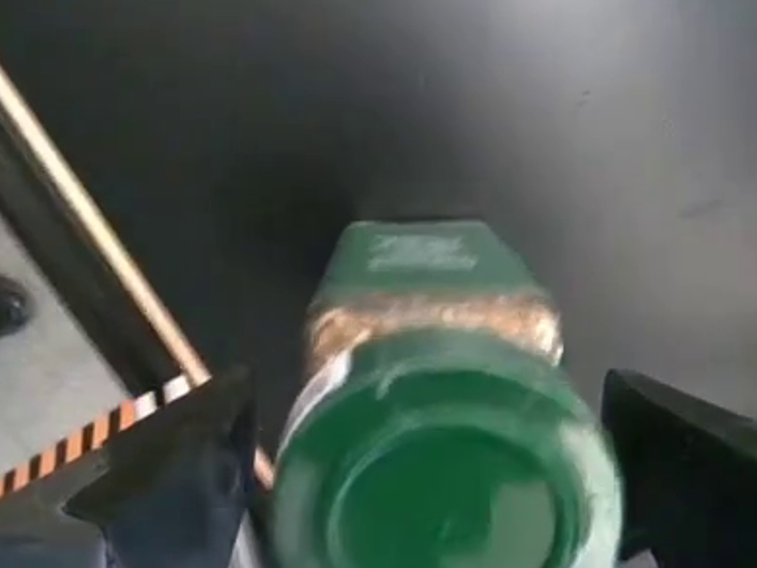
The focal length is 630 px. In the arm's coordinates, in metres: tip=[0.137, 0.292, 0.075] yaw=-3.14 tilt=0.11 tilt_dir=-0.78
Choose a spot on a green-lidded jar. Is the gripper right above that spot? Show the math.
Green-lidded jar: pixel (444, 497)
Where the gripper would land: (434, 393)
Error right in the picture ≈ 0.001 m
Error up in the picture ≈ 0.000 m
Picture right, in the arm's axes = (cos(yaw), sin(yaw)) = (cos(-3.14), sin(-3.14)) = (-1.000, -0.002)
Picture up, in the arm's axes = (-sin(yaw), cos(yaw)) = (0.002, -1.000)
Move = error right × picture right + error up × picture up = 0.001 × (-1.000, -0.002) + 0.000 × (0.002, -1.000) = (-0.001, 0.000) m
New position = tip + move = (0.137, 0.292) + (-0.001, 0.000) = (0.136, 0.292) m
Length of the move = √((-0.001)² + 0.000²) = 0.001 m
Lined up (within 0.02 m)? 0.001 < 0.02, so yes
